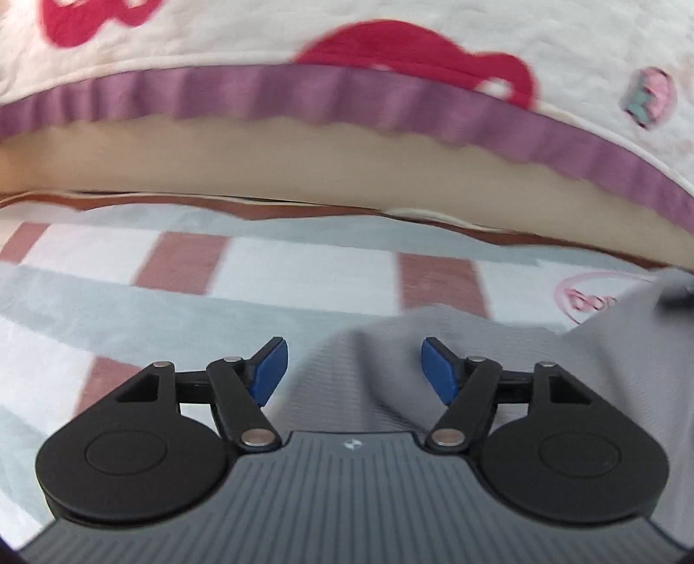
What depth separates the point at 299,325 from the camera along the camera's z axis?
7.62 inches

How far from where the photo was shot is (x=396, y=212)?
28.4cm

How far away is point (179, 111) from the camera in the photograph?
235 millimetres

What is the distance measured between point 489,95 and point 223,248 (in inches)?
9.40

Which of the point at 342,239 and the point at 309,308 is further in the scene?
the point at 342,239

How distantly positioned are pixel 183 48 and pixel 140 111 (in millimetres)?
83

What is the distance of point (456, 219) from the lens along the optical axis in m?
0.28

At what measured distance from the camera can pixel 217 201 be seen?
26.9 centimetres

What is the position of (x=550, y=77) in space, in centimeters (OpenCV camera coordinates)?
(16.0, -15.6, 18.8)

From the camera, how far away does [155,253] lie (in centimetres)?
22.1

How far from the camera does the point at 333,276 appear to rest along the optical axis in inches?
8.74

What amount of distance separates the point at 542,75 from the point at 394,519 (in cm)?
28.6

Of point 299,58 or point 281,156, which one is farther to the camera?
point 281,156

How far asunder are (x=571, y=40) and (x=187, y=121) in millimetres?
338

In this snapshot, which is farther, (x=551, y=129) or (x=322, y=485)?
(x=551, y=129)

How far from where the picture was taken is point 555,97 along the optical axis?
20.0 cm

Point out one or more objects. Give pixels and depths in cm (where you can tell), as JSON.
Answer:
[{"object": "grey ribbed knit garment", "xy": [390, 369]}, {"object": "quilted cover", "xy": [390, 31], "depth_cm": 18.4}, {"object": "purple ruffle", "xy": [303, 93], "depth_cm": 22.5}]

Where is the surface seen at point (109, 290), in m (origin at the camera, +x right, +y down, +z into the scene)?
(-0.180, 0.014, 0.192)
